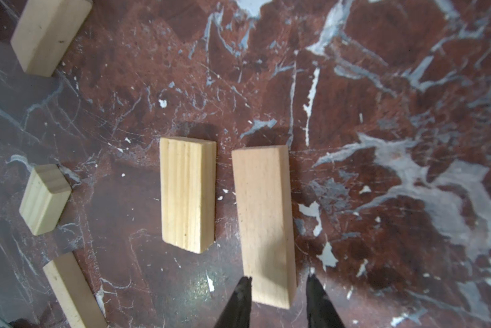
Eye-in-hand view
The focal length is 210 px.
> Facing the camera, which way do I nudge the slanted block at pixel (63, 272) so it gets nearer the broad-faced pale wood block at pixel (188, 156), my left or right?
Left
> For someone facing the camera, would it be right to tell them the slanted block at pixel (63, 272) is on their left compared to the broad-faced pale wood block at pixel (188, 156)?
No
> A time-of-flight sensor at the camera times light round trips. Which gives the longer round trip: the slanted block at pixel (63, 272) or the broad-faced pale wood block at pixel (188, 156)?
The slanted block
> Assuming they are the same real size, which would fill more of this camera's frame, the slanted block at pixel (63, 272) or the broad-faced pale wood block at pixel (188, 156)?
The broad-faced pale wood block
